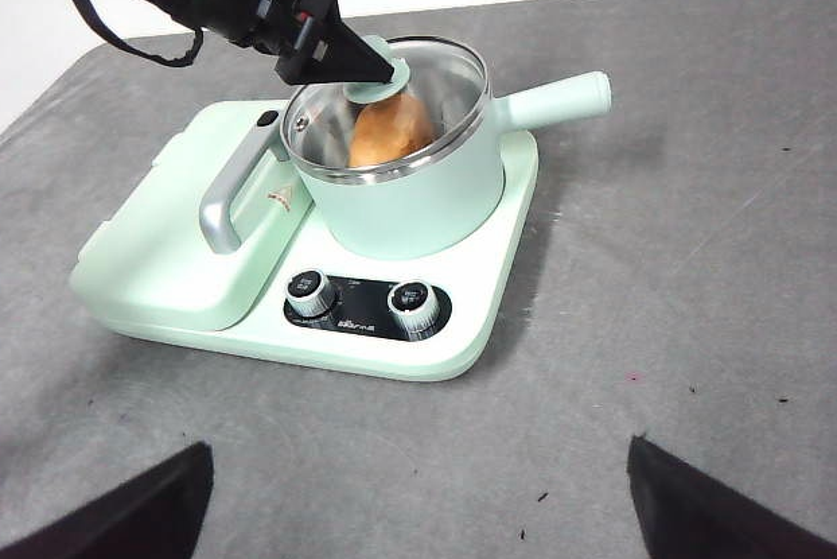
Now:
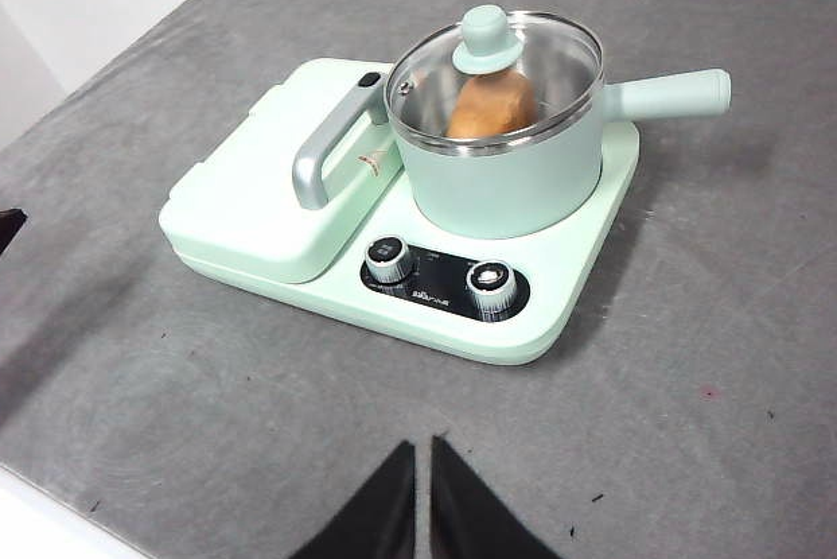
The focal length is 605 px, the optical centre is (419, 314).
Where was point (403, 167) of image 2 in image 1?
[313, 200]
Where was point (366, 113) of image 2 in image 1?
[269, 152]
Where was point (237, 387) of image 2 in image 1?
[173, 444]
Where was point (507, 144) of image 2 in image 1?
[409, 167]
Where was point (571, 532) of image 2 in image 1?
[521, 535]
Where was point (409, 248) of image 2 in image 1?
[329, 279]
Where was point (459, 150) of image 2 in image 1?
[363, 178]
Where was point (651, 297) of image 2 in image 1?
[569, 293]
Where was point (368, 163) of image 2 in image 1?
[277, 200]
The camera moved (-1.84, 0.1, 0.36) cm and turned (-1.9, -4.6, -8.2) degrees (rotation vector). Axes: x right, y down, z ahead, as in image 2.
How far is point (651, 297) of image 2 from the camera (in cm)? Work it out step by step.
Match in image 1: (569, 293)
Lens distortion: small
Without the rotation = (569, 293) rotated by (1.9, 4.6, 8.2) degrees = (625, 298)
Disparity in x = 625 − 651 = -26 px
Pixels from centre = 625 − 419 = 206 px
Depth = (focal length × move right − pixels from centre × move ahead) / disparity = (605 × (-1.84) − 206 × 0.36) / (-26) = (-1113.2 − 74.16) / (-26) = -1187.36 / (-26) = 45.7 cm
